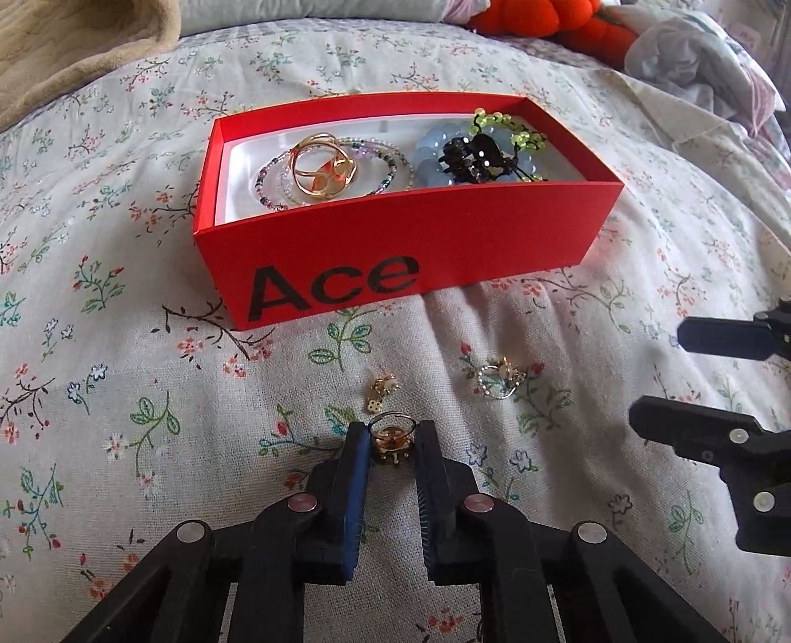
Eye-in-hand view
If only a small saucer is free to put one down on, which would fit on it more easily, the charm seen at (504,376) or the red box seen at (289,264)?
The charm
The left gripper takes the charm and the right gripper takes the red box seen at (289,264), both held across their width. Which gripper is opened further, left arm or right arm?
Right arm
